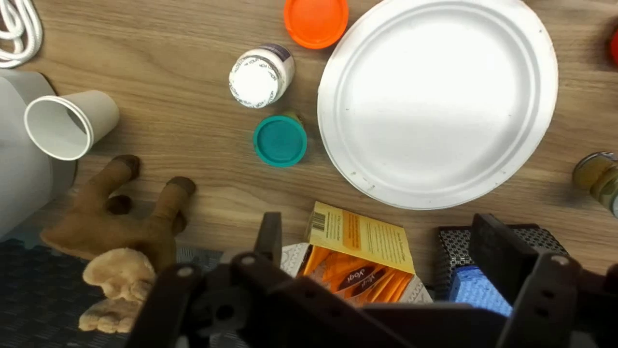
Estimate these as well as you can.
What width must the gripper clear to close on the small container at (280, 134) in centimetres?
about 5.1 centimeters

What's the camera's distance to the small container at (280, 134) in centimetres?
about 32.9 centimeters

